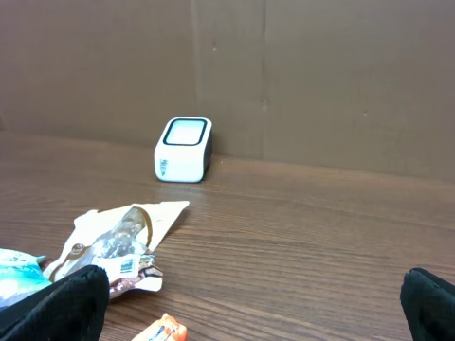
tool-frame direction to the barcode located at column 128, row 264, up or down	down
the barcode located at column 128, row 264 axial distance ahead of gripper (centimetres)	17.1
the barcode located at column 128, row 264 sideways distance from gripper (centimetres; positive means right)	-13.2
